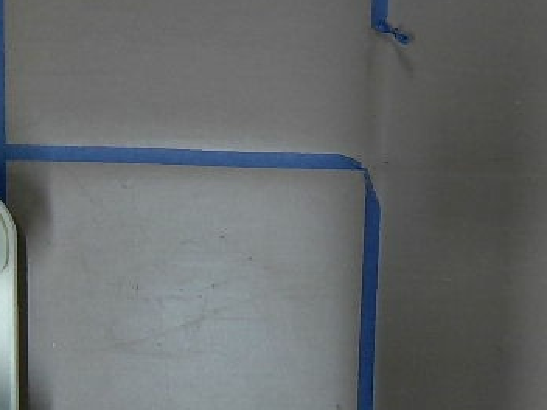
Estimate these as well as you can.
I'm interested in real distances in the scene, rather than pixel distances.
[INFO] est. distance the spot at 322,263 to the spot at 425,367: 9.7 centimetres
[INFO] direct distance the spot at 10,28–the spot at 384,235: 27.0 centimetres
[INFO] estimated depth of the spot at 198,232: 47.4 centimetres
